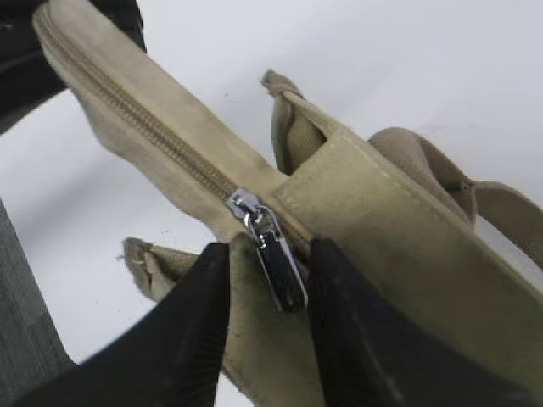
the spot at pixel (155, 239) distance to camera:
14.5 inches.
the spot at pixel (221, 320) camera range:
4.1 inches.
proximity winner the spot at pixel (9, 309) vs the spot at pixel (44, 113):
The spot at pixel (44, 113).
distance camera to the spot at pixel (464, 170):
12.3 inches.
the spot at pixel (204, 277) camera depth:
3.7 inches.
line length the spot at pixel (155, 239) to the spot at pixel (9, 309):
45.1 inches.
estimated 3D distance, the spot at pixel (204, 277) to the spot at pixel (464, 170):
10.7 inches.
